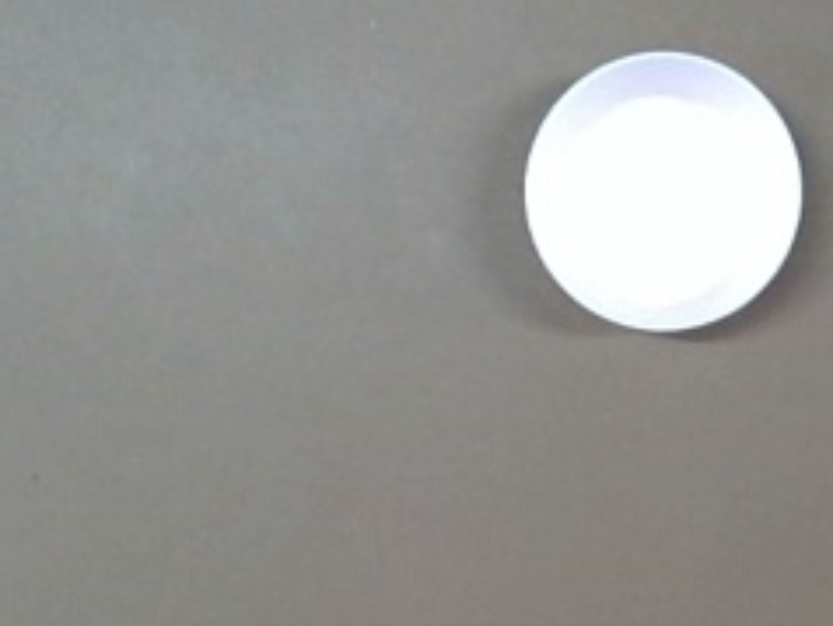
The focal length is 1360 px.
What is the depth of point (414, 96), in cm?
63.1
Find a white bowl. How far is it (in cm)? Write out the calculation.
Position in the image: (666, 173)
Edge pixels: (663, 54), (663, 330)
Span in the image = 330 − 54 = 276 px
True span ≈ 12.1 cm
Distance = focal length × true span / span in the image = 1360 × 12.1 / 276 = 59.6 cm
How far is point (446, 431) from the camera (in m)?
0.649
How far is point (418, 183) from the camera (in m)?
0.636
